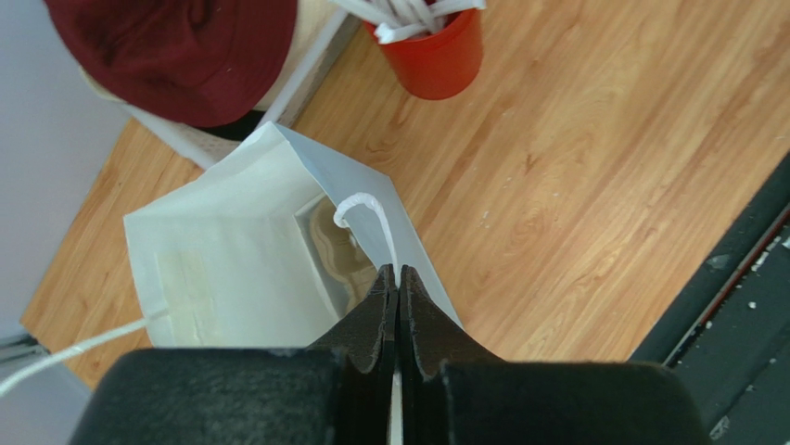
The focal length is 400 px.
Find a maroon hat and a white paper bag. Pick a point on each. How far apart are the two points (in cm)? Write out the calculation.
Maroon hat: pixel (184, 56), depth ≈ 34.9 cm
White paper bag: pixel (226, 273), depth ≈ 30.5 cm
Difference in the image plane ≈ 19.4 cm
Depth difference = 34.9 - 30.5 = 4.4 cm
Total distance = √(difference in the image plane² + depth difference²) = √(19.4² + 4.4²) = 19.9 cm
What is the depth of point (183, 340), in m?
0.26
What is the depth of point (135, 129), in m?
0.56
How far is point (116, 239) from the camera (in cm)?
56.9
